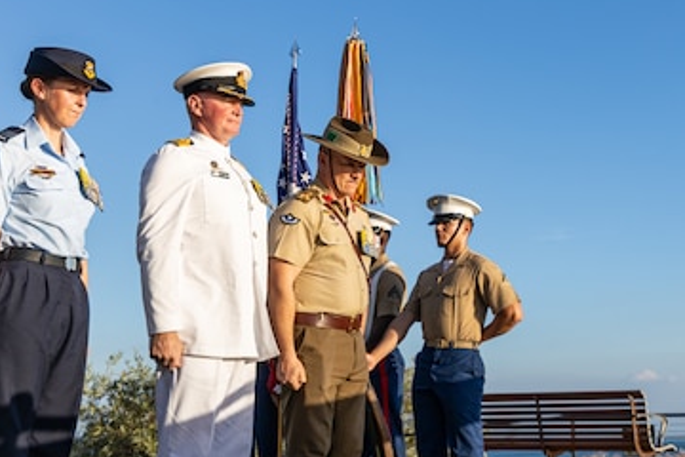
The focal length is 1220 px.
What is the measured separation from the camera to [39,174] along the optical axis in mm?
4853

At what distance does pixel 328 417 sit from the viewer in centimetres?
581

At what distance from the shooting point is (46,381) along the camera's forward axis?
4.88 meters

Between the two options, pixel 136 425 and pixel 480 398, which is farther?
pixel 136 425

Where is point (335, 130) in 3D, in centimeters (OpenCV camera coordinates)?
(-3, -48, 609)

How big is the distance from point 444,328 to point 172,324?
2.75m

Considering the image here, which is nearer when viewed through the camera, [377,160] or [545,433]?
[377,160]

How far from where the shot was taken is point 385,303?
29.2 feet

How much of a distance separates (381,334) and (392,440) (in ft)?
3.01

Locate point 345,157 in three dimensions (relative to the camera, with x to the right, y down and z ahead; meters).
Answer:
(0.02, -0.35, 6.16)

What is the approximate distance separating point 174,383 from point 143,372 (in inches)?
516

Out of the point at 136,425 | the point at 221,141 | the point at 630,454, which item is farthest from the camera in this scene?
the point at 136,425

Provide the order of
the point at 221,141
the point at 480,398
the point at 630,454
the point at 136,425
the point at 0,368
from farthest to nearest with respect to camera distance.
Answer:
the point at 136,425 → the point at 630,454 → the point at 480,398 → the point at 221,141 → the point at 0,368

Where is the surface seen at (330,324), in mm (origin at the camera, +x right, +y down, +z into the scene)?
(-57, 465, 5910)

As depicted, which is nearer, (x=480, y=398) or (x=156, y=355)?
(x=156, y=355)

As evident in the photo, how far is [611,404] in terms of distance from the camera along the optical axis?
36.3 ft

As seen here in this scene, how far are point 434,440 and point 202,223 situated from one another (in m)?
3.05

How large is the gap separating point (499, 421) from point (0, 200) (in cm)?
819

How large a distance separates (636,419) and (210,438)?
6.33m

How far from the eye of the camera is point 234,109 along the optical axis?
5.65m

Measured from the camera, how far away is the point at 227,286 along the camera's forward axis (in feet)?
17.7

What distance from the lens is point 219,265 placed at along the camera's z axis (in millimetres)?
5387

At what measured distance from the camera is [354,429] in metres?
5.89
